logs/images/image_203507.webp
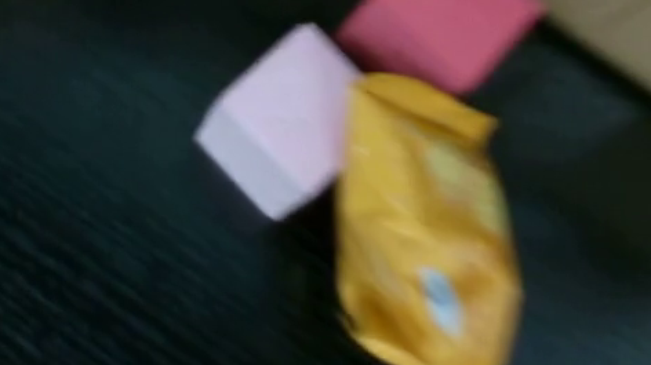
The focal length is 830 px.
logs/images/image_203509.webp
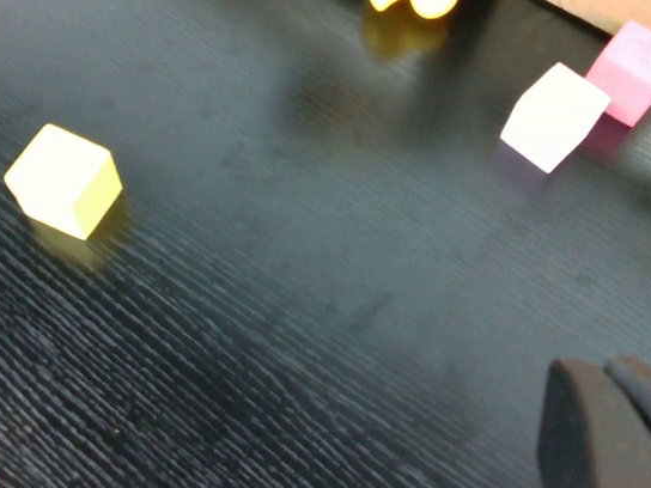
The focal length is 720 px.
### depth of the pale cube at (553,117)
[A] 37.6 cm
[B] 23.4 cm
A

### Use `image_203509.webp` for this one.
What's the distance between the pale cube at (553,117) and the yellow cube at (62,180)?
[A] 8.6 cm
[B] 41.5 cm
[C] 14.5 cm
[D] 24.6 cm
D

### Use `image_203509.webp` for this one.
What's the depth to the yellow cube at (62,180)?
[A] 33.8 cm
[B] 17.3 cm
A

